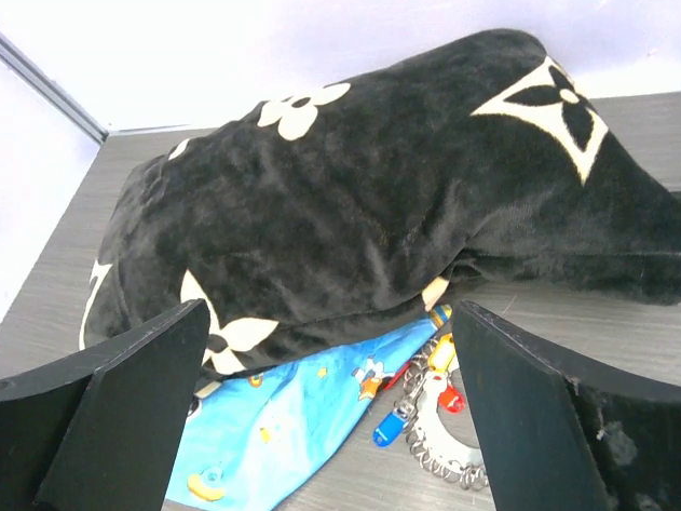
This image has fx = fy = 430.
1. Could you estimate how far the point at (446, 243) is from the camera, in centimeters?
Approx. 37.5 centimeters
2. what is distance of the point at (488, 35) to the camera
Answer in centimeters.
Approx. 46.9 centimeters
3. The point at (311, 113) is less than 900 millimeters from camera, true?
Yes
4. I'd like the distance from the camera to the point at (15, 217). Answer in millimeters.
Approx. 839 millimeters
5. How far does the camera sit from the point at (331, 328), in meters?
Approx. 0.429 meters
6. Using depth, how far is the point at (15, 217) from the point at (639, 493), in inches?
Approx. 41.4 inches
